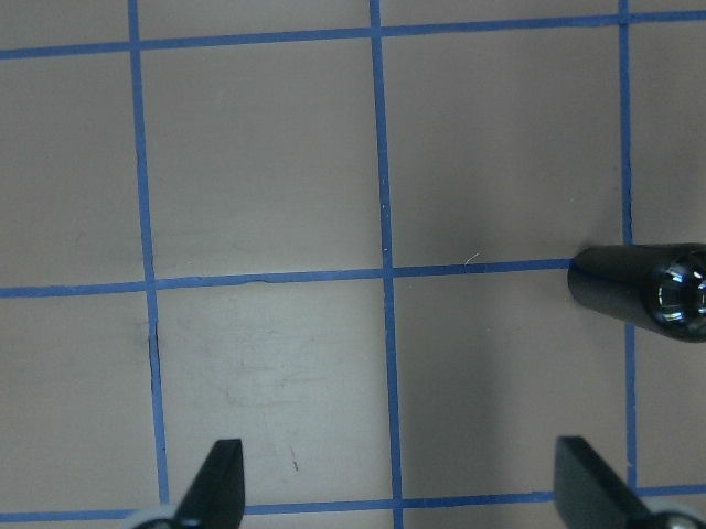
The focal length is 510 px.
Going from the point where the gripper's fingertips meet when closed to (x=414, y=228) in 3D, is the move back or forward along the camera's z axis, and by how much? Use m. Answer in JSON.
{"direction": "forward", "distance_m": 0.351}

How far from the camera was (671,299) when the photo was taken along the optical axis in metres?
0.351

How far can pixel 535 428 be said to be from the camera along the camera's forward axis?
1.701 feet

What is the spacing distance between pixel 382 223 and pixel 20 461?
448 millimetres

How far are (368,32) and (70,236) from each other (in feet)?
1.192

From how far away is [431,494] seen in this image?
0.523 m

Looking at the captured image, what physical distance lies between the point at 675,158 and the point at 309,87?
37.0 centimetres

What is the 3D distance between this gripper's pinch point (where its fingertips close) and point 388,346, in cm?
35.8

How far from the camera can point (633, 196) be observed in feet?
1.666

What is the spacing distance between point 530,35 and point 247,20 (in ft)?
0.916

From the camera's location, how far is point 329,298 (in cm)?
51.6

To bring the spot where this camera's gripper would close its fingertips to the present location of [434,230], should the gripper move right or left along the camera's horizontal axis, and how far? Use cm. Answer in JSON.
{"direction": "right", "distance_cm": 6.4}

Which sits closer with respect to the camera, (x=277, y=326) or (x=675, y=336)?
(x=675, y=336)

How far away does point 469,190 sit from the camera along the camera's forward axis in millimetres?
509

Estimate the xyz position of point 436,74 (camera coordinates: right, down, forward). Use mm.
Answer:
(77, -187, 505)

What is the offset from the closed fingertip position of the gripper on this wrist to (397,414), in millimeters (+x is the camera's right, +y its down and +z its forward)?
(29, 96, 360)

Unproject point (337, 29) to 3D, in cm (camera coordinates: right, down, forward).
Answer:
(-2.1, -23.2, 50.4)

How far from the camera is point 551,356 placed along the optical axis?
1.691 feet

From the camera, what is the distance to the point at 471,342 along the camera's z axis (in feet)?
1.692

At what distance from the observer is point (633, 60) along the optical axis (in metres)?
0.502

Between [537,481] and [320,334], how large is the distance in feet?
0.879

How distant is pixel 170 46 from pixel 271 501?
18.60 inches

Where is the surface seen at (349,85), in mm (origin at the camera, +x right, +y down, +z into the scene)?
(-9, -177, 506)

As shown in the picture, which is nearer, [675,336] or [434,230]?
[675,336]
